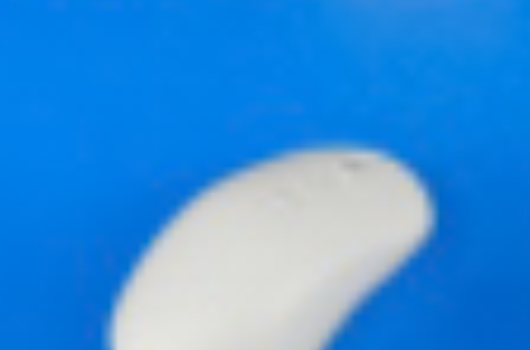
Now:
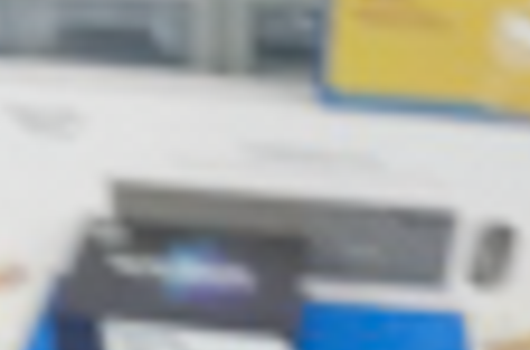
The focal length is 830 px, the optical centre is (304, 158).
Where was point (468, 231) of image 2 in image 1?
out of view
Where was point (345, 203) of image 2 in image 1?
out of view
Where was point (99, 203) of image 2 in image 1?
out of view
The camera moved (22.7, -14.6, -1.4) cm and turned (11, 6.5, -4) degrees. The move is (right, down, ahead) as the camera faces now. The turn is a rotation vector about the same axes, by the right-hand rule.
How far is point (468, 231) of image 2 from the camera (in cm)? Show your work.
Same point in image 1: out of view, so can't triangulate
Depth by eye ≈ 50.9 cm
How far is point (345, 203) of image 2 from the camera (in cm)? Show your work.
Same point in image 1: out of view, so can't triangulate
Depth by eye ≈ 50.4 cm
